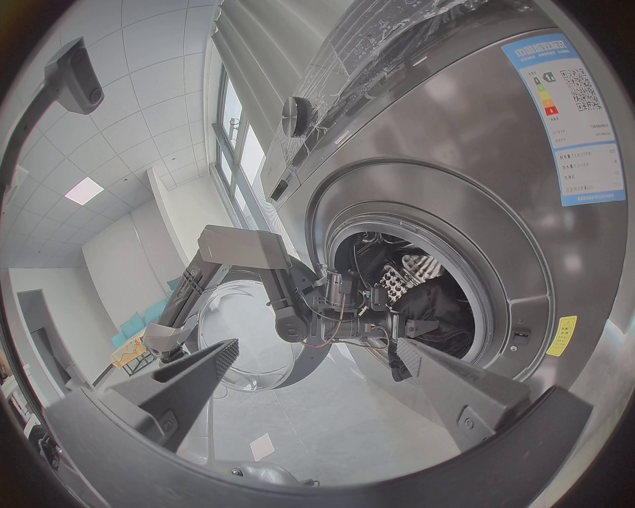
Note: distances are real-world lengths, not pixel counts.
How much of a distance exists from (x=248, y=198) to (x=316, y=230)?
8.537 feet

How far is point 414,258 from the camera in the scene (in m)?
0.53

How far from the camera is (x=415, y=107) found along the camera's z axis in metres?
0.10

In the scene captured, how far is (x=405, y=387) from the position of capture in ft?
1.16

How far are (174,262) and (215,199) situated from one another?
1644 millimetres

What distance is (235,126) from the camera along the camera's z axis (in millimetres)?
1736

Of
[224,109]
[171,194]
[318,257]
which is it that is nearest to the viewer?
[318,257]

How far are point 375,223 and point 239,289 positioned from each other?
0.33 metres

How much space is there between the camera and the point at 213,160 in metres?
3.07

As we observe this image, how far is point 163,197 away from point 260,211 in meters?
1.96

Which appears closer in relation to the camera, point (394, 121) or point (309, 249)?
point (394, 121)

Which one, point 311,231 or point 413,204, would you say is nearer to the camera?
point 413,204

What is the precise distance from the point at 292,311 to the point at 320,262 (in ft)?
0.58

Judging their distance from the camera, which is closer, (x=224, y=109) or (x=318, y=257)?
(x=318, y=257)

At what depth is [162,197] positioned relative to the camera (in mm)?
2363

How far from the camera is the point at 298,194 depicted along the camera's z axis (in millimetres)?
321

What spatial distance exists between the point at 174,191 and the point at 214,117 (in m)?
1.96

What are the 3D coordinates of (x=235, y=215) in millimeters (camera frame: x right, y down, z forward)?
(-1728, -824, 3400)

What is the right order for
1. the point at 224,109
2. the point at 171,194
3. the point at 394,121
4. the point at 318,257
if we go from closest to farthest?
the point at 394,121 < the point at 318,257 < the point at 224,109 < the point at 171,194

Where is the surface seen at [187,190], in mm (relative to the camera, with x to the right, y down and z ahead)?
(-2875, -1407, 3109)

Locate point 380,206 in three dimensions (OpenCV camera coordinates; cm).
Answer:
(7.7, -5.8, 19.8)

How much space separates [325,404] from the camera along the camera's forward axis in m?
0.55

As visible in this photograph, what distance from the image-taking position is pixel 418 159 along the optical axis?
0.409 feet
